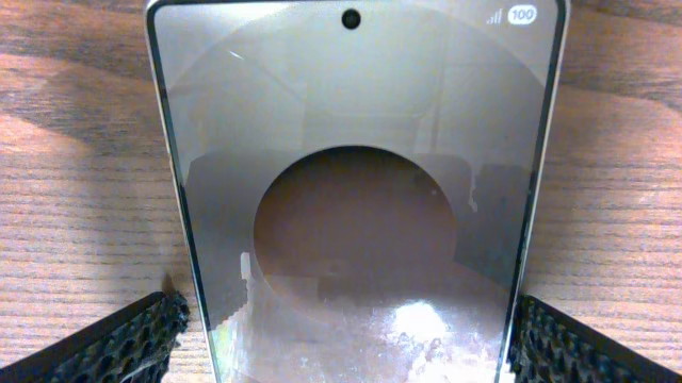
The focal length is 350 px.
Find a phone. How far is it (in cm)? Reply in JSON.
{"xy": [356, 111], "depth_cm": 6.8}
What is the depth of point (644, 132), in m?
0.08
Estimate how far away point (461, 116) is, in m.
0.07
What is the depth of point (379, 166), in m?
0.07
